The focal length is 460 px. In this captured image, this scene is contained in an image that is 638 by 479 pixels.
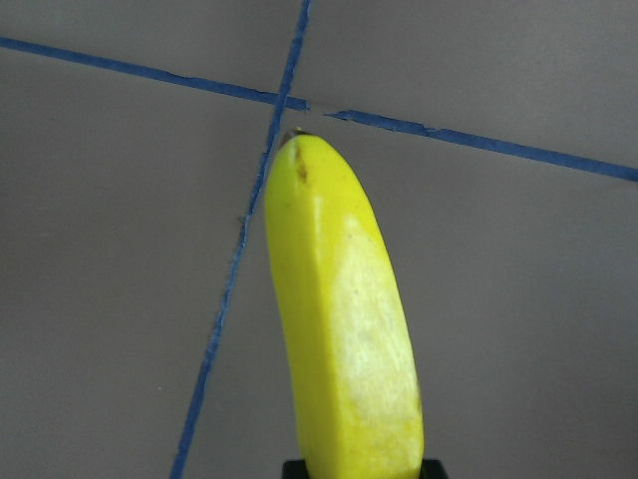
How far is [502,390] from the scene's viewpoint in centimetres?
35.4

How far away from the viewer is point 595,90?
14.42 inches

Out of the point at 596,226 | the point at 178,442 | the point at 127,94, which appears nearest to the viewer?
the point at 596,226

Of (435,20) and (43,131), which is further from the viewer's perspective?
(43,131)

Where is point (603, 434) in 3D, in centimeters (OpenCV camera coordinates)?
(21.1, 14.6, 34.1)

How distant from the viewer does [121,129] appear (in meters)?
0.422

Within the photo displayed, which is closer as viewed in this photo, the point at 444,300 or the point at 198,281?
the point at 444,300

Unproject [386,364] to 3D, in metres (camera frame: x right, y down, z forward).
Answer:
(0.018, 0.034, 0.125)

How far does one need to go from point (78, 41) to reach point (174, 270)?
0.242 metres

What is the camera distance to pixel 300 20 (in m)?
0.407

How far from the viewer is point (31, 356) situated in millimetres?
412

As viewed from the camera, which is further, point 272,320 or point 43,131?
point 43,131

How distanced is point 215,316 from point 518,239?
0.256 meters

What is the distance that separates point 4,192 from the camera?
0.433 meters

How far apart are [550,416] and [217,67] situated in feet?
1.306

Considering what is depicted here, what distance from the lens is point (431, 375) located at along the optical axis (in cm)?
36.3

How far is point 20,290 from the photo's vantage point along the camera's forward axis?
0.421 meters

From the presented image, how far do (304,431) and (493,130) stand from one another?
319 mm

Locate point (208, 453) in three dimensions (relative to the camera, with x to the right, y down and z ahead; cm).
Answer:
(-9.2, 17.8, 38.1)

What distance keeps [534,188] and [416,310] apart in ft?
0.444

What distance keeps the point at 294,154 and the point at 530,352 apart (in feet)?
0.966

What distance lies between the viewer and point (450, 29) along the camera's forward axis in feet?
1.272

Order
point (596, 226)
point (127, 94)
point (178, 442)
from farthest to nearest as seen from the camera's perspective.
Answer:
point (127, 94) > point (178, 442) > point (596, 226)
